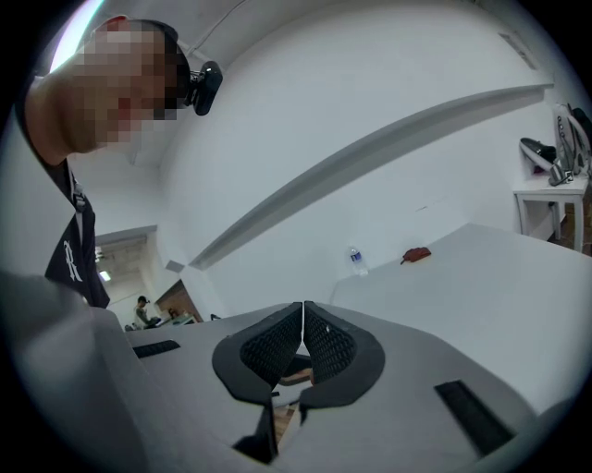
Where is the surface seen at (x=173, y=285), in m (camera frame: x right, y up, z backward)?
(-2.146, -0.886, -1.863)

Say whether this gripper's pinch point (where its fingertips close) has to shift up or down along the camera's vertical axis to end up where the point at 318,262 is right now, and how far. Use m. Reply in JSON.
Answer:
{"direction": "down", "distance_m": 0.136}

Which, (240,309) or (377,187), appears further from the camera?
(240,309)

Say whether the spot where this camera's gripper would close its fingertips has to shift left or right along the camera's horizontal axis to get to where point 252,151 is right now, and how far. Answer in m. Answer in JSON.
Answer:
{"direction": "left", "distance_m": 0.271}

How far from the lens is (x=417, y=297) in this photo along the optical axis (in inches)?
15.31

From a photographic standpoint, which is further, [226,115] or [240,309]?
[240,309]

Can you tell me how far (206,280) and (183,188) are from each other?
1012 millimetres

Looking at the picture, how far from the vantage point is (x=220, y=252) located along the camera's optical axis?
1.209 meters

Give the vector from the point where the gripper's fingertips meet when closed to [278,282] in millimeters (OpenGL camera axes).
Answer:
(-138, -321, -932)

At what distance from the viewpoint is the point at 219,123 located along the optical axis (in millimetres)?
819

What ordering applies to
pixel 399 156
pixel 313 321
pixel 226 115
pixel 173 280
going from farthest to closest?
pixel 173 280, pixel 226 115, pixel 399 156, pixel 313 321

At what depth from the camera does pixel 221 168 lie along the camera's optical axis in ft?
2.851

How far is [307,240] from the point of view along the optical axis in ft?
2.907

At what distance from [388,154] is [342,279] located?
79.1 centimetres

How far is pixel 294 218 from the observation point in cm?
88.3

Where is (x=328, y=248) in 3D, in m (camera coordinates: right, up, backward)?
(0.192, -0.088, -0.849)

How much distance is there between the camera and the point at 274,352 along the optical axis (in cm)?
7.2

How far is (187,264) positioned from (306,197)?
4.761 feet

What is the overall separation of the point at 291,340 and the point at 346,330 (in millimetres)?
47

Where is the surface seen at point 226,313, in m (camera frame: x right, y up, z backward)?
(-0.839, -0.939, -1.406)

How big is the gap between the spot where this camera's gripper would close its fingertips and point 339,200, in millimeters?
748

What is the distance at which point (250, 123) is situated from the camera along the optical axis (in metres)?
0.729

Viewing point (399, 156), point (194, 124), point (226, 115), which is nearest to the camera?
point (399, 156)

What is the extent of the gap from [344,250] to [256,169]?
717 mm

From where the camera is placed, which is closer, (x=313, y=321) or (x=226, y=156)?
(x=313, y=321)

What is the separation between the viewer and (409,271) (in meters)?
0.557

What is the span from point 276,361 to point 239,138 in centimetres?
107.0
